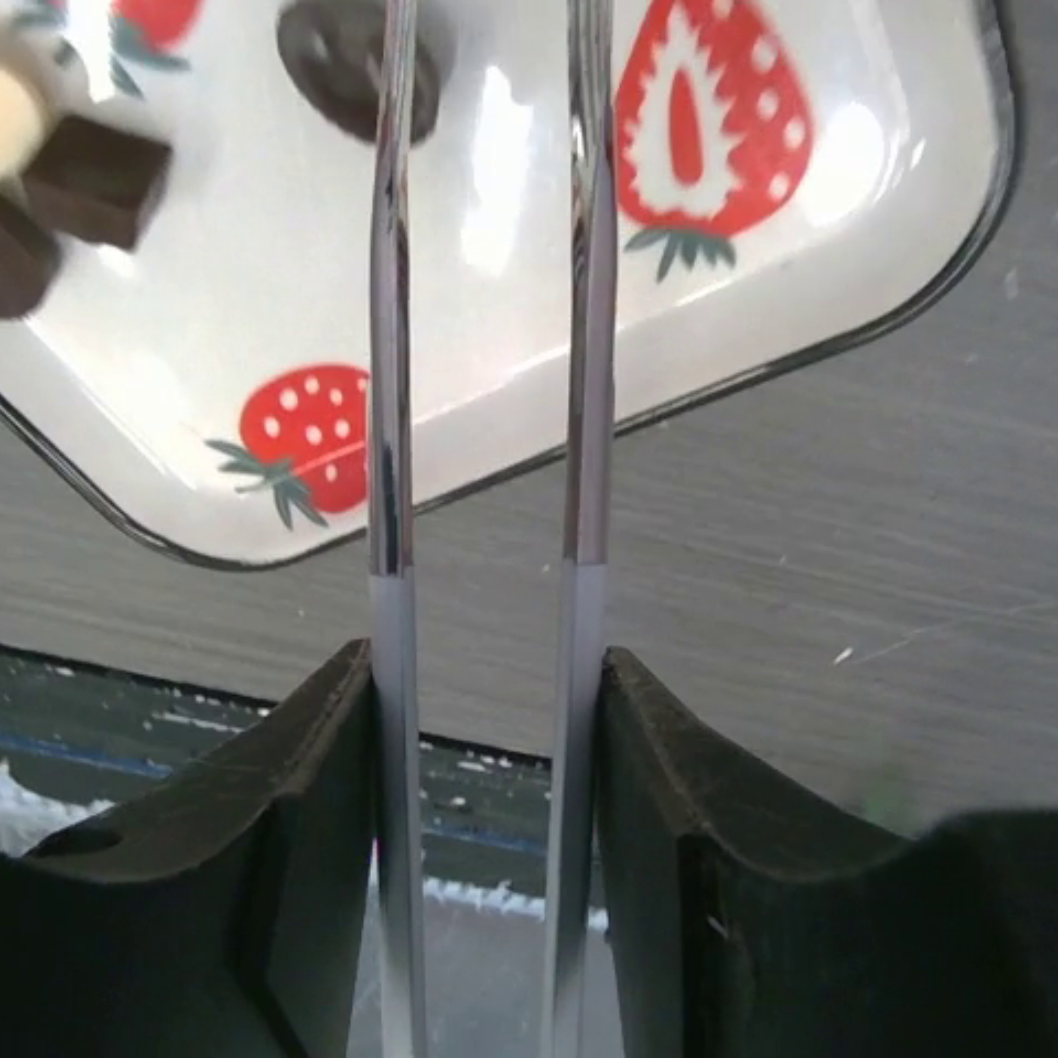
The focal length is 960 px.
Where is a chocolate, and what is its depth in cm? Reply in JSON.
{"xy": [95, 175], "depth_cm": 21.7}
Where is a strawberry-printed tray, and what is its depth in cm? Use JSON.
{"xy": [814, 111], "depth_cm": 20.8}
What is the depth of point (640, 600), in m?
0.327
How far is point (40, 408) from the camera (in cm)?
27.6
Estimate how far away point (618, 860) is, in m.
0.104
